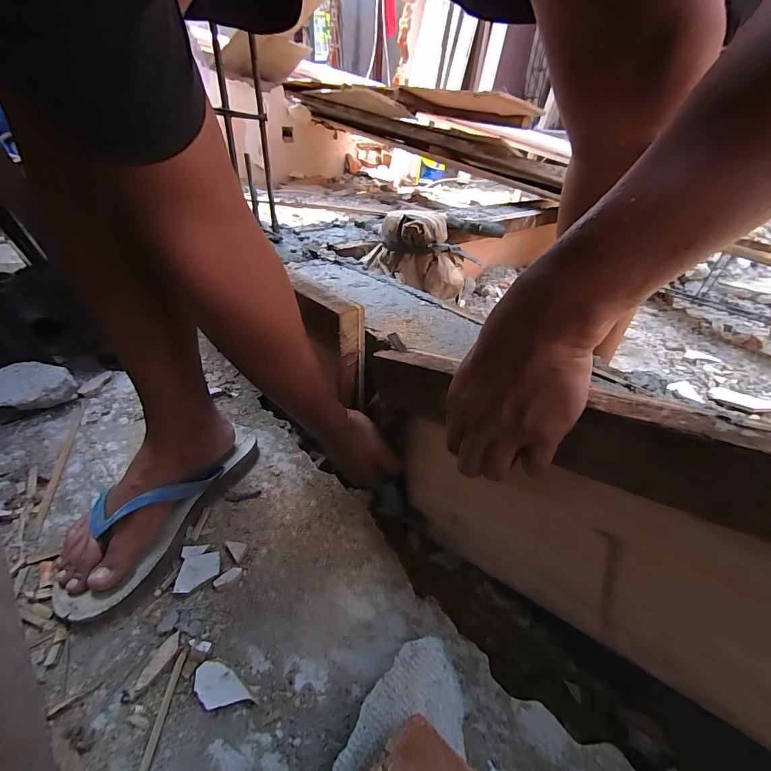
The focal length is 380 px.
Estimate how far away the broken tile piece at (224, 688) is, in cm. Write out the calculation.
Edges: (193, 692), (250, 692)
Physical span ≈ 4.6 cm
Span in pixels = 250 − 193 = 57 px
Distance = focal length × physical span ÷ span in pixels = 380 × 4.6 ÷ 57 = 30.7 cm
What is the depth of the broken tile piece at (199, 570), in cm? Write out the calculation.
Edges: (172, 591), (220, 560)
Physical span ≈ 5.8 cm
Span in pixels = √((220 − 172)² + (591 − 560)²) = 57 px
Distance = focal length × physical span ÷ span in pixels = 380 × 5.8 ÷ 57 = 38.7 cm
